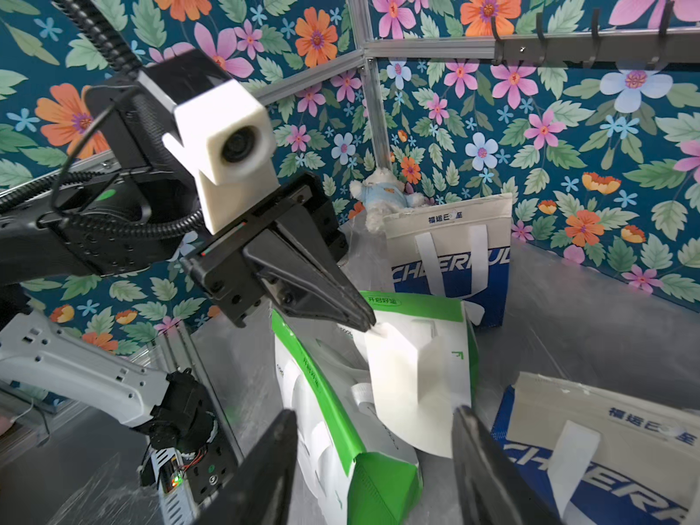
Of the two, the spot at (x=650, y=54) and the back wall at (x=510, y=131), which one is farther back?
back wall at (x=510, y=131)
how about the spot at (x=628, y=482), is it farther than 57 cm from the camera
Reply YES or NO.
NO.
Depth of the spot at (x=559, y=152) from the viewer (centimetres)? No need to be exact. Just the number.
53
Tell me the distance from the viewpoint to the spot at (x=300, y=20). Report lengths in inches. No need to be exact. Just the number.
26
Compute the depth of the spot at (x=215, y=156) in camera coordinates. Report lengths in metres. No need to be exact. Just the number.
0.12
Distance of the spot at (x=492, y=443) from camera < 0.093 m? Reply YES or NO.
YES.
